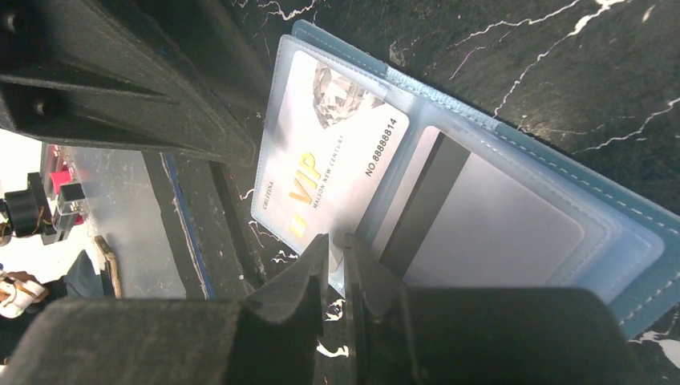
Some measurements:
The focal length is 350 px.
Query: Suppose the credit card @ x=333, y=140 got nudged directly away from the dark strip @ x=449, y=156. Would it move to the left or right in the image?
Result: left
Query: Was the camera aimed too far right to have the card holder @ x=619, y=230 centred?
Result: no
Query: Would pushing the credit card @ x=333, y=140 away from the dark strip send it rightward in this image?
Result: no
